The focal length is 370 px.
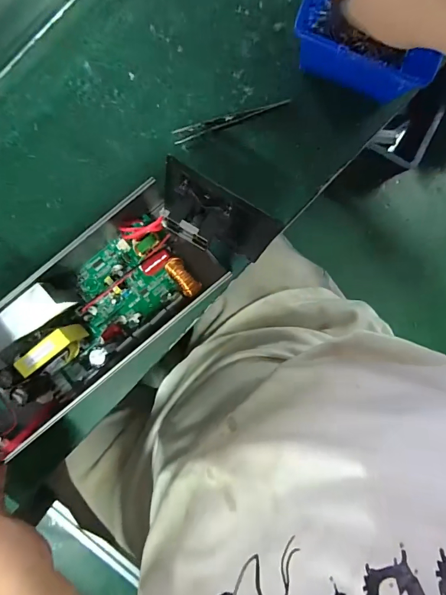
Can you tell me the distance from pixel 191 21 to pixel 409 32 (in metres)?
0.197

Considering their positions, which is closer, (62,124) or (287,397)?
(287,397)

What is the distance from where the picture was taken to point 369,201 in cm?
115.8

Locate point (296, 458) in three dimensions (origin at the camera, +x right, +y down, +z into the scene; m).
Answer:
(0.053, 0.117, 0.259)

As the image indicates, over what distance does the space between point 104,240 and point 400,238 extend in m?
1.023

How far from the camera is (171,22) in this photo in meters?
0.351

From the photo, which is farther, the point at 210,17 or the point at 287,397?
the point at 210,17

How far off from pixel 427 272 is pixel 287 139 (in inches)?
35.30

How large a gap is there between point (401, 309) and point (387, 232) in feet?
0.815

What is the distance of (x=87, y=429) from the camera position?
0.358 m

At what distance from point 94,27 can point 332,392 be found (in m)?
0.391

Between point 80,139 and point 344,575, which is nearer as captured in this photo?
point 344,575

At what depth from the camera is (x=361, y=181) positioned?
1160 mm

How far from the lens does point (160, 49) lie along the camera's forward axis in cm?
35.3

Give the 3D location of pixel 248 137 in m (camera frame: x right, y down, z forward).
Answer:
(0.026, -0.154, 0.358)

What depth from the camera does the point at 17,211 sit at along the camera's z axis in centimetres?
35.9

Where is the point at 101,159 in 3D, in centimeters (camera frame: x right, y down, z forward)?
(-11.2, -12.8, 35.0)

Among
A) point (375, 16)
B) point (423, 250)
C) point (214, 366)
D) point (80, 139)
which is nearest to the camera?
point (375, 16)

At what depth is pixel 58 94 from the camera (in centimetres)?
35.3

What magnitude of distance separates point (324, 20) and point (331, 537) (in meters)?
0.405

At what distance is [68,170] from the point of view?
0.351 m

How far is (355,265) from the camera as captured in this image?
122.5 centimetres

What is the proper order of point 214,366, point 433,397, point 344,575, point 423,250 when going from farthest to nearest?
point 423,250 > point 214,366 > point 433,397 > point 344,575
